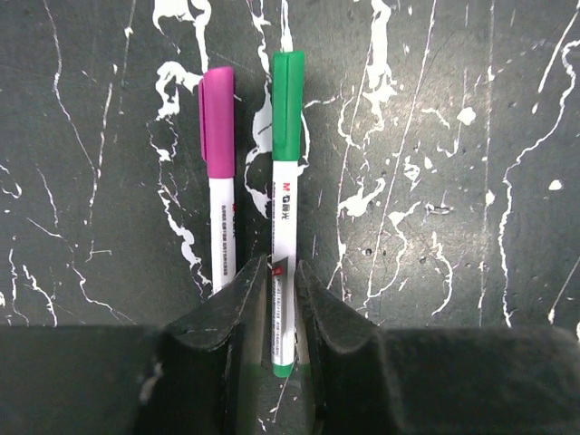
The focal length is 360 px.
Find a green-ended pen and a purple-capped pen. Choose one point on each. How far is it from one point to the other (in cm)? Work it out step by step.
Green-ended pen: pixel (288, 63), depth ≈ 12.6 cm
Purple-capped pen: pixel (216, 85), depth ≈ 13.3 cm
Difference in the image plane ≈ 2.8 cm
Depth difference = 13.3 - 12.6 = 0.7 cm
Total distance = √(difference in the image plane² + depth difference²) = √(2.8² + 0.7²) = 2.9 cm
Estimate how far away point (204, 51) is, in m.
0.140
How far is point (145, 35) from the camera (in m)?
0.139
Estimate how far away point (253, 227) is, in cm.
15.7
